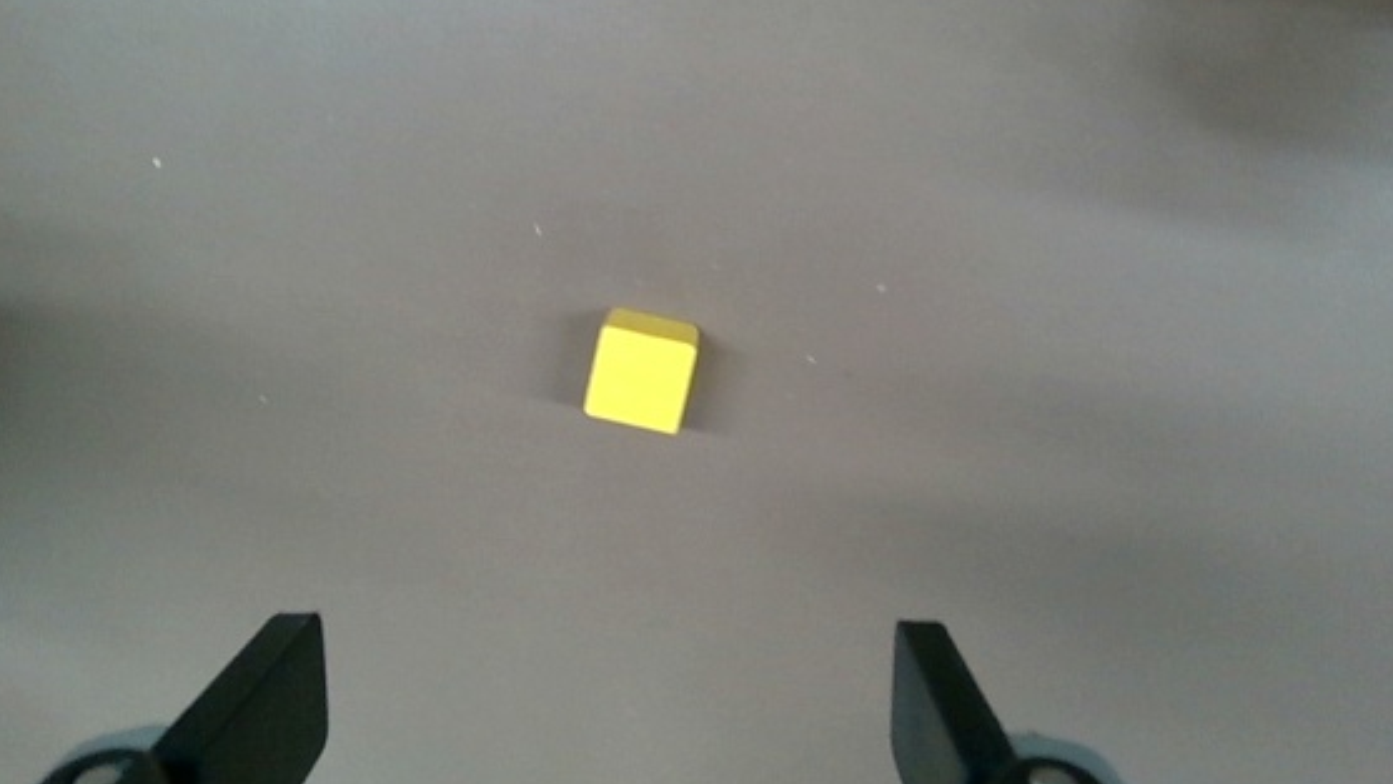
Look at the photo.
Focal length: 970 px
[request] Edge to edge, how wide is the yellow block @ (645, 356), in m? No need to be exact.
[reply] To grasp the yellow block @ (645, 356), the gripper must open about 0.05m.
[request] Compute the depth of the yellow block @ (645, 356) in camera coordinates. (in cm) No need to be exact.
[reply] The distance between the lens and the yellow block @ (645, 356) is 50cm.
